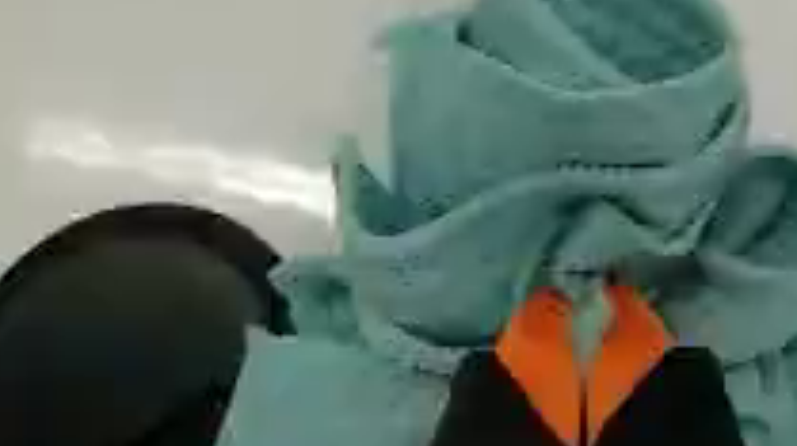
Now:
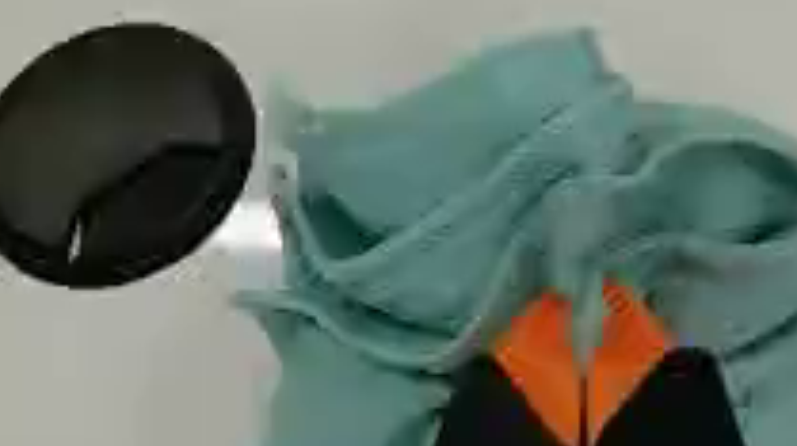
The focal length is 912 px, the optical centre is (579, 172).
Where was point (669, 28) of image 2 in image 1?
out of view
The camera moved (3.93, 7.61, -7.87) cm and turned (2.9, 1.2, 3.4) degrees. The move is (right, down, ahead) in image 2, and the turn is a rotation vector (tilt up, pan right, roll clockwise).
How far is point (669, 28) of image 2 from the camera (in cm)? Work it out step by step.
In image 1: out of view, so can't triangulate
Depth by eye ~ 30.1 cm
